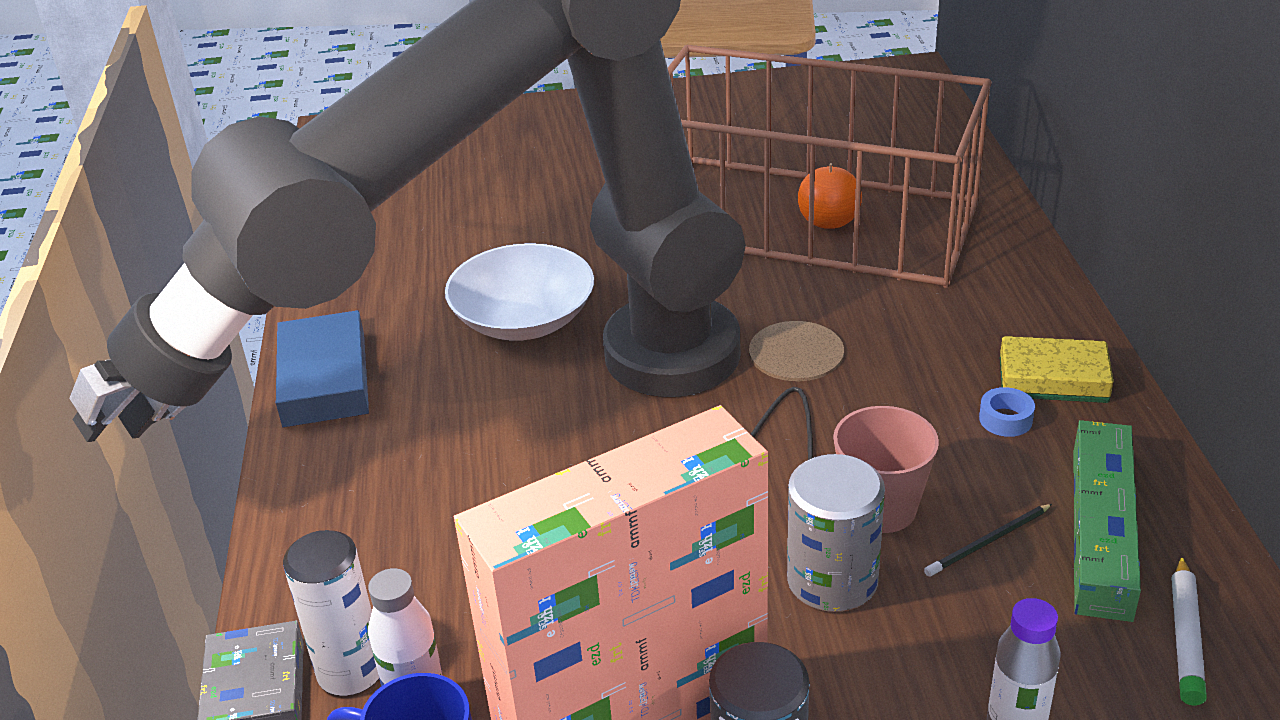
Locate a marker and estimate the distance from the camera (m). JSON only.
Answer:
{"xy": [1188, 636], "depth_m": 1.072}

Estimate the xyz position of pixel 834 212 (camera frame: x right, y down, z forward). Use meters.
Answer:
(0.213, -0.161, 1.543)

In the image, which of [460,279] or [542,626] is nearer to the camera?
[542,626]

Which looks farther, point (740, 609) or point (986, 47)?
point (986, 47)

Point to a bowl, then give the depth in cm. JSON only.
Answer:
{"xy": [520, 290], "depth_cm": 150.7}

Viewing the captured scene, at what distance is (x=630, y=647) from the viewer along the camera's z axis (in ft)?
3.037

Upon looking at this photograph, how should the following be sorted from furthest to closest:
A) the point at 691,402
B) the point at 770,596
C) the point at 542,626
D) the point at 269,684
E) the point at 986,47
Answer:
1. the point at 986,47
2. the point at 691,402
3. the point at 770,596
4. the point at 269,684
5. the point at 542,626

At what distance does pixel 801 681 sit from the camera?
3.041ft

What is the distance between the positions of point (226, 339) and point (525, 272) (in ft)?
1.604

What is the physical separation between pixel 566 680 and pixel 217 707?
1.020 ft

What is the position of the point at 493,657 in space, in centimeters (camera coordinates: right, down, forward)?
(-9.4, 19.0, 90.2)

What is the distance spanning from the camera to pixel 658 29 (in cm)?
112.9

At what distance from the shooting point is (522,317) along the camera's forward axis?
1.471 metres

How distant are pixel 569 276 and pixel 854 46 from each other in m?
2.274

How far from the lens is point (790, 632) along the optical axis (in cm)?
111.9

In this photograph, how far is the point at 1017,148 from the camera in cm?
164.8

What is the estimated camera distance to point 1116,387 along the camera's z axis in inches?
52.63

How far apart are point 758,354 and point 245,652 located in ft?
1.872

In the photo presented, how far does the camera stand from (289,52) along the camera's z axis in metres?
3.716
